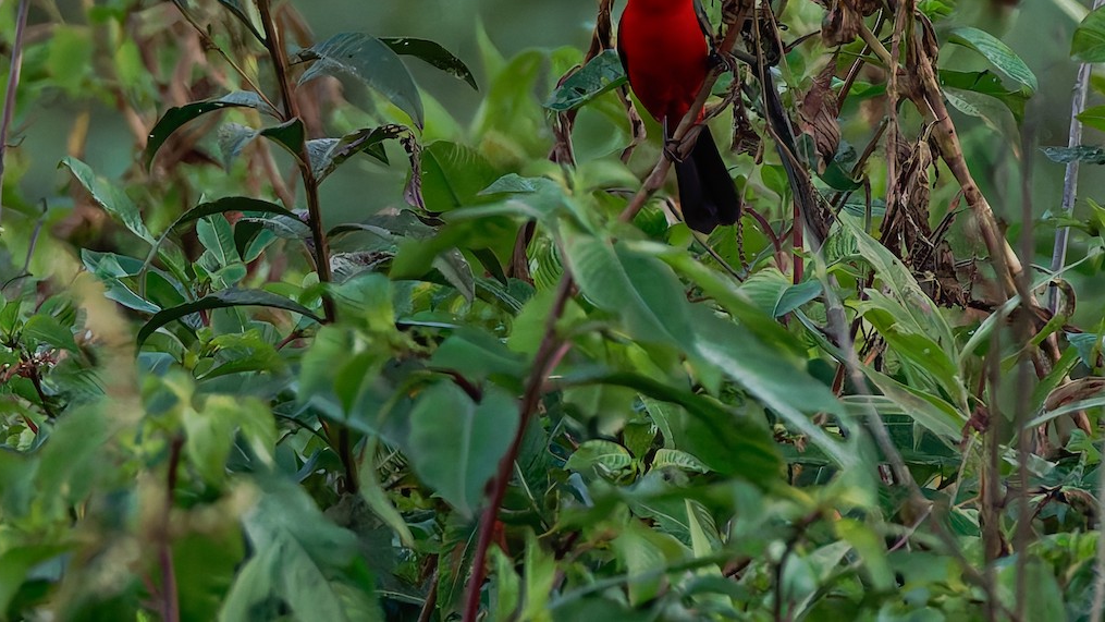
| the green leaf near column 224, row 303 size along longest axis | 0.10 m |
